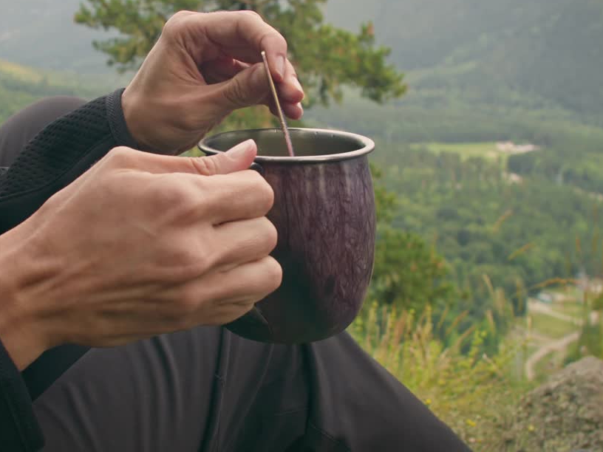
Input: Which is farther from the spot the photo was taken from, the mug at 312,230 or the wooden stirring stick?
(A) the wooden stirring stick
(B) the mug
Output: A
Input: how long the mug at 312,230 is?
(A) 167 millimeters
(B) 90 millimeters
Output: B
